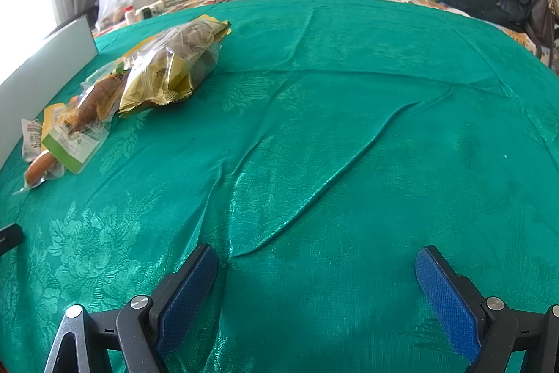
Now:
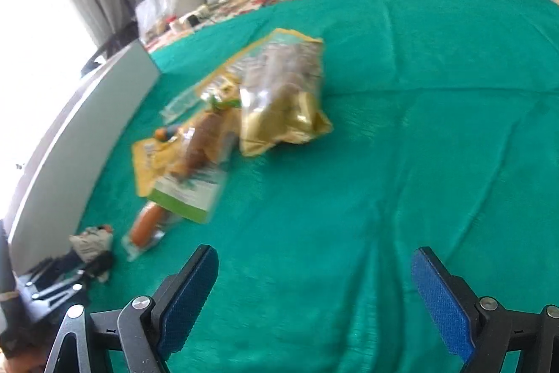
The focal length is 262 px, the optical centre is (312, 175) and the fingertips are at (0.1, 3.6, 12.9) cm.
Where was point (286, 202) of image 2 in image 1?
[145, 159]
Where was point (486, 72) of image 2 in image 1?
[390, 63]
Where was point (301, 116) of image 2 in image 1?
[167, 77]
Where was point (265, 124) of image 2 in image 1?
[140, 84]
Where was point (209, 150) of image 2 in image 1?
[101, 107]
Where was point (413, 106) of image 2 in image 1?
[295, 83]
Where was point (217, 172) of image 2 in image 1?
[102, 130]
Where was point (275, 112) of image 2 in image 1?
[151, 73]
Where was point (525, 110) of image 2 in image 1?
[427, 96]
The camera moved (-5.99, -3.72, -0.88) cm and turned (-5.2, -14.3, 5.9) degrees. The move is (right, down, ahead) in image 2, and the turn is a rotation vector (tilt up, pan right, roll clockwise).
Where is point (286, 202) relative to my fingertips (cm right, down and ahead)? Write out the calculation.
In image 1: (145, 159)
Lens distortion: too large to triangulate
Estimated depth ≈ 19.5 cm
Right of the camera = (x − centre x) × depth / focal length = (286 − 312) × 19.5 / 262 = -1.9 cm
Down from the camera = (y − centre y) × depth / focal length = (202 − 175) × 19.5 / 262 = 2.0 cm
From the fingertips = (right, down, depth) − fingertips = (-1.9, 2.0, 19.5) − (0.1, 3.6, 12.9) = (-2.0, -1.6, 6.6) cm
Between the fingers? no
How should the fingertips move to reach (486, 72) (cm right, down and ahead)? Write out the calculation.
In image 1: (390, 63)
Lens distortion: too large to triangulate
Estimated depth ≈ 21.4 cm
Right of the camera ≈ 18.3 cm
Down from the camera ≈ -10.9 cm
From the fingertips = (right, down, depth) − fingertips = (18.3, -10.9, 21.4) − (0.1, 3.6, 12.9) = (18.2, -14.5, 8.5) cm
Between the fingers? no
